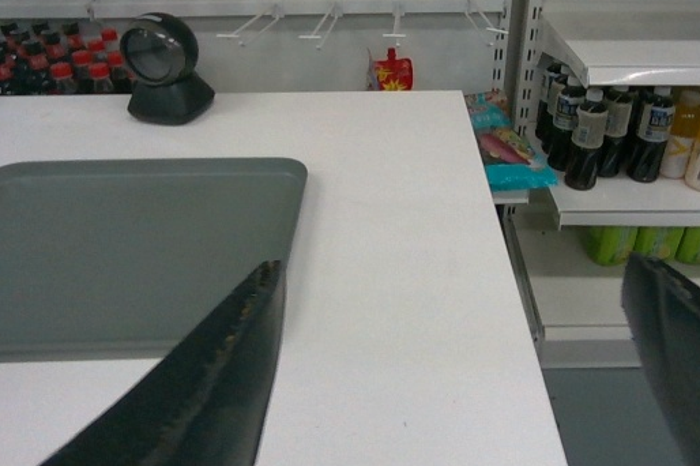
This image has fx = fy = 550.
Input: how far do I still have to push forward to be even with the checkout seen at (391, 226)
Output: 34.2 centimetres.
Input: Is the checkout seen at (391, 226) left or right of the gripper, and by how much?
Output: 2.3 centimetres to the left.
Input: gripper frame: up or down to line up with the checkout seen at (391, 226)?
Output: Down.
